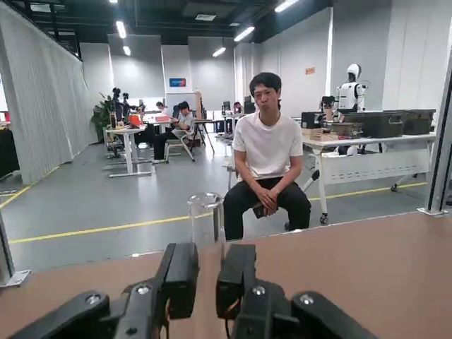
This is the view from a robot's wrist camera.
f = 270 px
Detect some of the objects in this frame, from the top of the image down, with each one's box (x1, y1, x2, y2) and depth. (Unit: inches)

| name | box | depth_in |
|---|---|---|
| white curtain | [0, 2, 97, 184] | 183.4 |
| white curtain | [234, 42, 261, 102] | 260.6 |
| white humanoid robot | [336, 64, 367, 114] | 143.0 |
| whiteboard | [166, 93, 196, 112] | 258.8 |
| green potted plant | [91, 93, 113, 143] | 267.5 |
| office chair | [172, 105, 179, 119] | 217.5 |
| black storage box | [403, 109, 436, 135] | 101.3 |
| black storage box | [343, 111, 404, 138] | 96.8 |
| black storage box | [301, 111, 322, 129] | 98.8 |
| white table | [143, 113, 171, 125] | 241.9 |
| office chair | [165, 119, 195, 163] | 203.3 |
| white table | [106, 125, 154, 177] | 177.2 |
| cardboard box | [302, 128, 323, 137] | 99.4 |
| white table | [304, 133, 436, 225] | 104.6 |
| cardboard box | [310, 133, 339, 141] | 94.5 |

